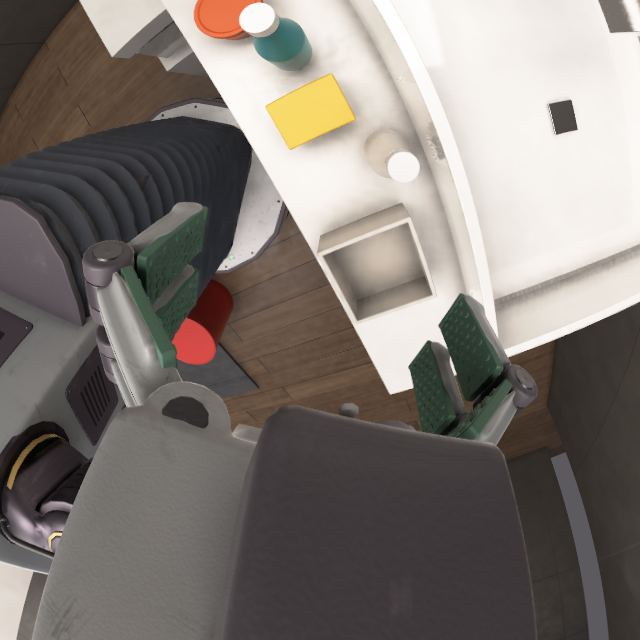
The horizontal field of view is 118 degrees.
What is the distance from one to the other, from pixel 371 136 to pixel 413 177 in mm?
107

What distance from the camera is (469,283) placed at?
15.36 inches

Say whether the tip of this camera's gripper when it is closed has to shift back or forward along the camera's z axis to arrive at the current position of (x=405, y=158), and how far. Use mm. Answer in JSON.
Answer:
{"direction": "forward", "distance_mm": 88}

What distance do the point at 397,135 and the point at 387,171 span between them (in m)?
0.065

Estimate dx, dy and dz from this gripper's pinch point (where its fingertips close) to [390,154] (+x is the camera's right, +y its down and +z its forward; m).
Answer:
(0.058, -0.130, 0.097)

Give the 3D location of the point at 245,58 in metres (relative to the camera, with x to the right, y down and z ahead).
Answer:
(-0.087, -0.306, 0.265)

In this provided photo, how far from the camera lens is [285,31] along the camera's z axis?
17.0cm

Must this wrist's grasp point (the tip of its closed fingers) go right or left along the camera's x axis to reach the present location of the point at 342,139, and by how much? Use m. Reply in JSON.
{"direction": "right", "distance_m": 0.026}

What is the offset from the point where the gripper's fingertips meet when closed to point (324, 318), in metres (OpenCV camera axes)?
(0.020, 0.003, 1.300)

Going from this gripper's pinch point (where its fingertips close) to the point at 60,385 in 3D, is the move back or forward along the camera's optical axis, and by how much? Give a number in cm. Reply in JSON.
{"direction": "forward", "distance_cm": 8.2}

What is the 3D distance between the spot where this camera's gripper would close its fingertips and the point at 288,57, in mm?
239

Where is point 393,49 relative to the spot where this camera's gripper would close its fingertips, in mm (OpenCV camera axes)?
(66, -237, 66)

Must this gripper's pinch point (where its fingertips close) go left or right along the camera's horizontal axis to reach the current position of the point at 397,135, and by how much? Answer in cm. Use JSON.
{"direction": "right", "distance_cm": 7.6}

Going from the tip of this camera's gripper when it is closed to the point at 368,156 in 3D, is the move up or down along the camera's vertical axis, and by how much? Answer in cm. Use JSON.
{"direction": "up", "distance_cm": 15.7}

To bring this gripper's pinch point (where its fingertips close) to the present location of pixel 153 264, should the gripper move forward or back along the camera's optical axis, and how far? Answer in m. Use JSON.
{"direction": "back", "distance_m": 0.055}

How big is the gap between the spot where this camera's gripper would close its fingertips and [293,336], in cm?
139.2

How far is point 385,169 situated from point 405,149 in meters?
0.027

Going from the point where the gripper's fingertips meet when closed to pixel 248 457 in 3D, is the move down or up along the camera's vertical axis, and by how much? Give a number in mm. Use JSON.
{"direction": "down", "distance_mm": 32}

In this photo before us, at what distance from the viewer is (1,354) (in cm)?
18.8

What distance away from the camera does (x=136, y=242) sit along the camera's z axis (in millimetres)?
80
